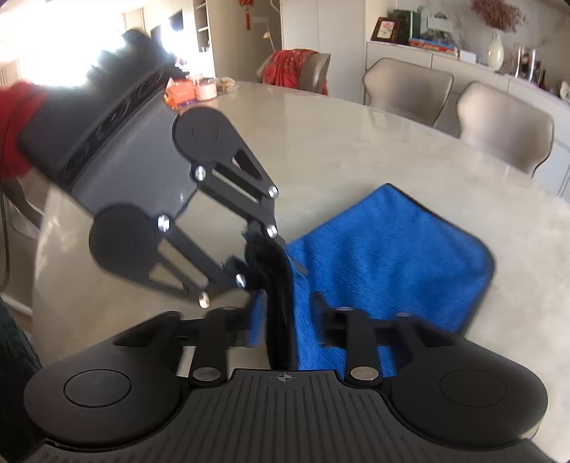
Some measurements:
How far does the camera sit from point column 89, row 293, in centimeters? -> Point column 89, row 293 sits about 25.2 cm away.
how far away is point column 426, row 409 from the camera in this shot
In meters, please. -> Approximately 0.040 m.
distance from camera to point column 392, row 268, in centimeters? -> Approximately 24.9 cm.
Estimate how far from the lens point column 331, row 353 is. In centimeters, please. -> 19.5 cm.
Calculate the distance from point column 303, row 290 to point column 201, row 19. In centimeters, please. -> It comes to 336.9 cm.
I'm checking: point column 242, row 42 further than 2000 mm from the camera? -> yes
